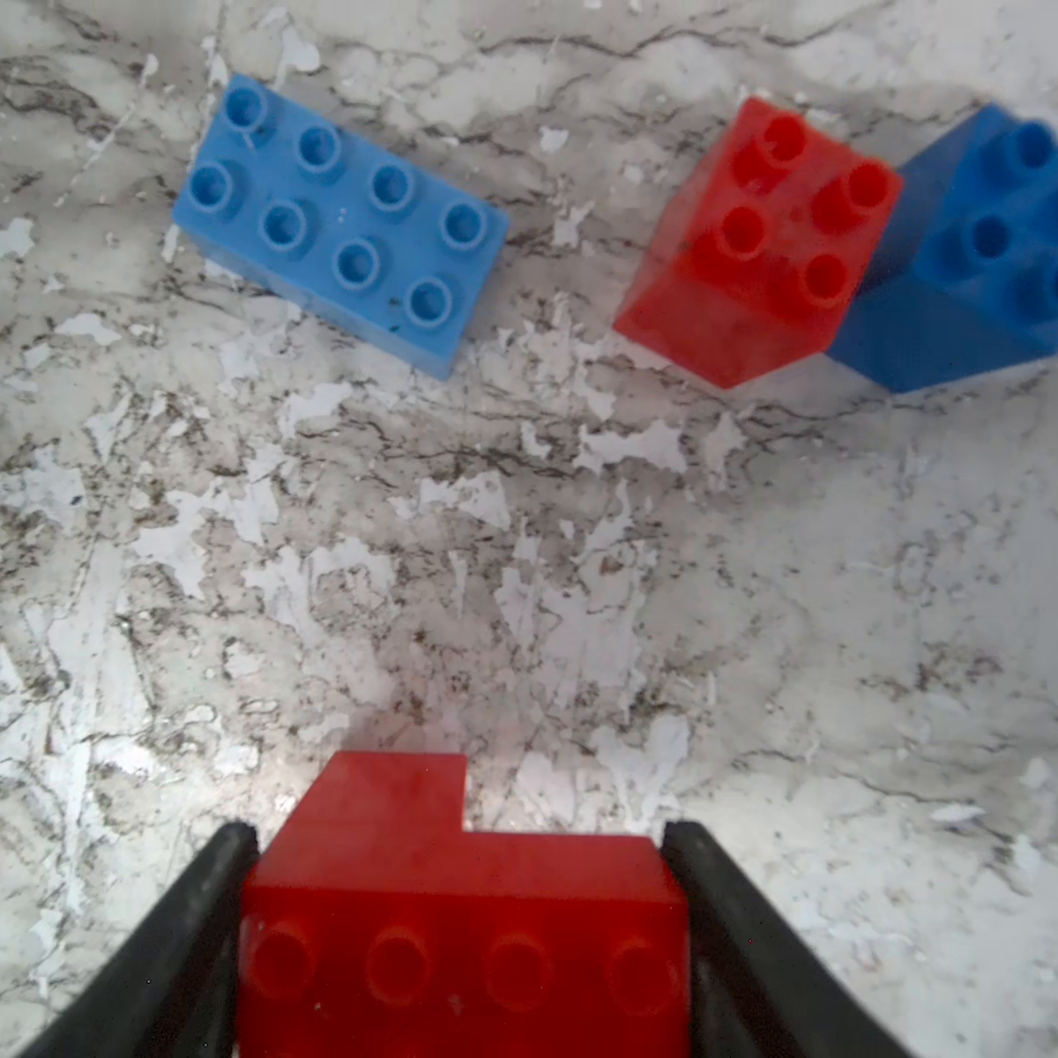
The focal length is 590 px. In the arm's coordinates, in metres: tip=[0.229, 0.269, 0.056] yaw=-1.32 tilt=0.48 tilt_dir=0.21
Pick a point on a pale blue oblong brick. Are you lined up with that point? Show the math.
Pale blue oblong brick: pixel (340, 219)
Going straight down, the gripper lands at: (449, 865)
Offset right in the image ≈ -0.021 m
Offset up in the image ≈ 0.110 m
Image right, in the arm's axes = (cos(yaw), sin(yaw)) = (cos(-1.32), sin(-1.32)) = (0.248, -0.969)
Image up, in the arm's axes = (-sin(yaw), cos(yaw)) = (0.969, 0.248)
Move = offset right × image right + offset up × image up = -0.021 × (0.248, -0.969) + 0.110 × (0.969, 0.248) = (0.101, 0.048) m
New position = tip + move = (0.229, 0.269) + (0.101, 0.048) = (0.330, 0.317) m
Length of the move = √(0.101² + 0.048²) = 0.112 m
Lined up (within 0.02 m)? 0.112 ≥ 0.02, so no
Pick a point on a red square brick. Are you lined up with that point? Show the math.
Red square brick: pixel (757, 241)
Going straight down, the gripper lands at: (449, 865)
Offset right in the image ≈ 0.054 m
Offset up in the image ≈ 0.098 m
Image right, in the arm's axes = (cos(yaw), sin(yaw)) = (cos(-1.32), sin(-1.32)) = (0.248, -0.969)
Image up, in the arm's axes = (-sin(yaw), cos(yaw)) = (0.969, 0.248)
Move = offset right × image right + offset up × image up = 0.054 × (0.248, -0.969) + 0.098 × (0.969, 0.248) = (0.108, -0.028) m
New position = tip + move = (0.229, 0.269) + (0.108, -0.028) = (0.337, 0.241) m
Length of the move = √(0.108² + (-0.028)²) = 0.112 m
Lined up (within 0.02 m)? 0.112 ≥ 0.02, so no
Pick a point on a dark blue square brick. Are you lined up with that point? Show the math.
Dark blue square brick: pixel (987, 245)
Going straight down, the gripper lands at: (449, 865)
Offset right in the image ≈ 0.096 m
Offset up in the image ≈ 0.098 m
Image right, in the arm's axes = (cos(yaw), sin(yaw)) = (cos(-1.32), sin(-1.32)) = (0.248, -0.969)
Image up, in the arm's axes = (-sin(yaw), cos(yaw)) = (0.969, 0.248)
Move = offset right × image right + offset up × image up = 0.096 × (0.248, -0.969) + 0.098 × (0.969, 0.248) = (0.119, -0.069) m
New position = tip + move = (0.229, 0.269) + (0.119, -0.069) = (0.348, 0.200) m
Length of the move = √(0.119² + (-0.069)²) = 0.138 m
Lined up (within 0.02 m)? 0.138 ≥ 0.02, so no
